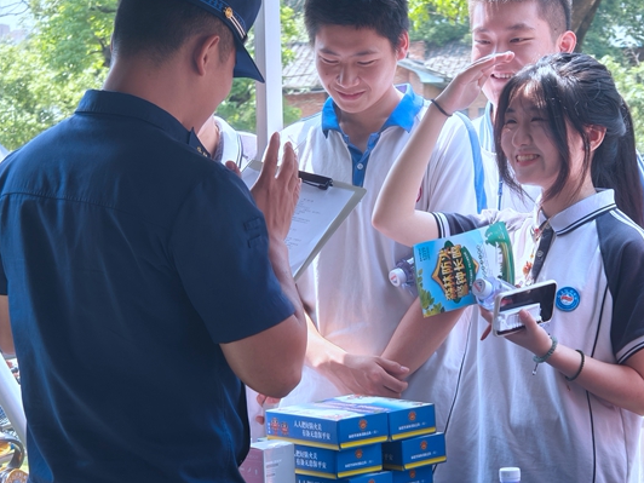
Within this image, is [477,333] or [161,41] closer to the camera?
[161,41]

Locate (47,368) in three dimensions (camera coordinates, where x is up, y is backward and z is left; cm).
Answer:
(-21, -171, 46)

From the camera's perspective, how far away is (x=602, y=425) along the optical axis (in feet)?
7.37

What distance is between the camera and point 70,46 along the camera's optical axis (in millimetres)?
18311

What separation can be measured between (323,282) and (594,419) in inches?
33.3

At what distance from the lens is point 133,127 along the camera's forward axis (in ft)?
5.60

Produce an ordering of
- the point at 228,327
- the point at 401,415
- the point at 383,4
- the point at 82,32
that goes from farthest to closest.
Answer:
the point at 82,32 → the point at 383,4 → the point at 401,415 → the point at 228,327

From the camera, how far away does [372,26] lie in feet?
8.81

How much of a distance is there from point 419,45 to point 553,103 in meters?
29.7

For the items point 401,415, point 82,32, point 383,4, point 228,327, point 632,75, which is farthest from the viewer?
point 632,75

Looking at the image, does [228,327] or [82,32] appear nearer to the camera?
[228,327]

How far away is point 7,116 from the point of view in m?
20.2

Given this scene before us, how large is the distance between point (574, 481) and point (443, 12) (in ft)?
41.9

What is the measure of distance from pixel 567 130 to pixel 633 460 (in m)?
0.79

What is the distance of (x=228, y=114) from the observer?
1964cm

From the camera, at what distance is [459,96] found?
258 cm

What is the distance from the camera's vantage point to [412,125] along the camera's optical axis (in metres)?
2.77

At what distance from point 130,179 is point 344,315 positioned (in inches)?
46.4

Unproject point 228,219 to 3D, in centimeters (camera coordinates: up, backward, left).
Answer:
(3, -162, 15)

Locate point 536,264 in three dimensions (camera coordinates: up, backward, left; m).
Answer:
(-0.05, -2.38, -0.51)

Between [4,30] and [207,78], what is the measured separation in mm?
22798

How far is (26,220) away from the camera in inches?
69.0
